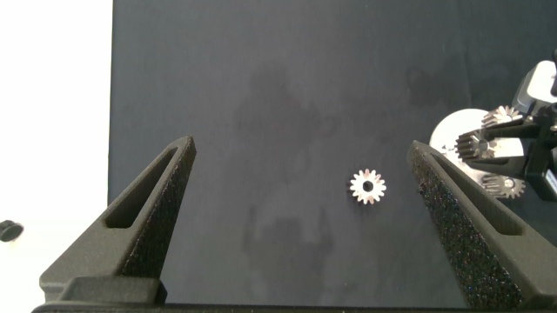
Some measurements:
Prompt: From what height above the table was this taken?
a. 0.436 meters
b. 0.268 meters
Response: a

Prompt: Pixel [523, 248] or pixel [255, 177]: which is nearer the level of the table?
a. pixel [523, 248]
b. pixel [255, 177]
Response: b

